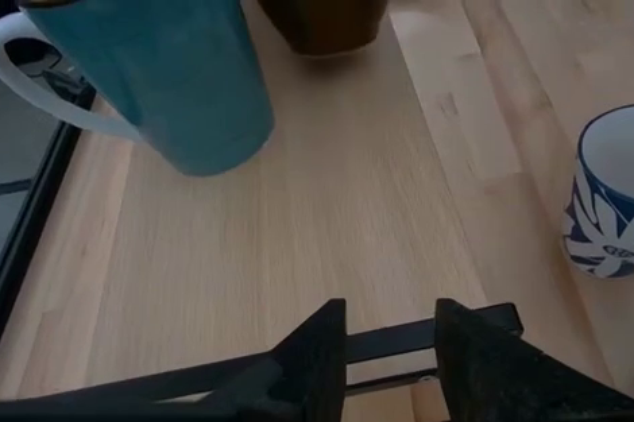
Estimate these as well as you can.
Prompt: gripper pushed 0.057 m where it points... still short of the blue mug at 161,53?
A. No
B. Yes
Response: B

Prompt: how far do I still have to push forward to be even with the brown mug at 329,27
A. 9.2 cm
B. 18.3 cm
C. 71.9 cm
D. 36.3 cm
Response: B

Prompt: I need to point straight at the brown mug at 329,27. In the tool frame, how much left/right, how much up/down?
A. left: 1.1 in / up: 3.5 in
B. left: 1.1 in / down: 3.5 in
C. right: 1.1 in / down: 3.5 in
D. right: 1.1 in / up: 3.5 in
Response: A

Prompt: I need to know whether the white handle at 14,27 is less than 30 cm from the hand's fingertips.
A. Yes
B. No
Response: A

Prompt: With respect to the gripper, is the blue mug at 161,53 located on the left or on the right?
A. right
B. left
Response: B

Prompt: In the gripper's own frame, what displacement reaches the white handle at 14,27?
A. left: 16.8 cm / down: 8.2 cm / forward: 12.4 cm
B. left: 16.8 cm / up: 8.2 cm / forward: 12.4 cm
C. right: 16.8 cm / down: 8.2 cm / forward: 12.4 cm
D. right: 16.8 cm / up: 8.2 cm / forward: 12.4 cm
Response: B

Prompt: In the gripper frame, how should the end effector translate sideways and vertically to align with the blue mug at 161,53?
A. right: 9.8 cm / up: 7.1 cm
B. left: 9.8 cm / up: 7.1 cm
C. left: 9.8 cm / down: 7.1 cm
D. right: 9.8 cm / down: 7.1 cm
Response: B

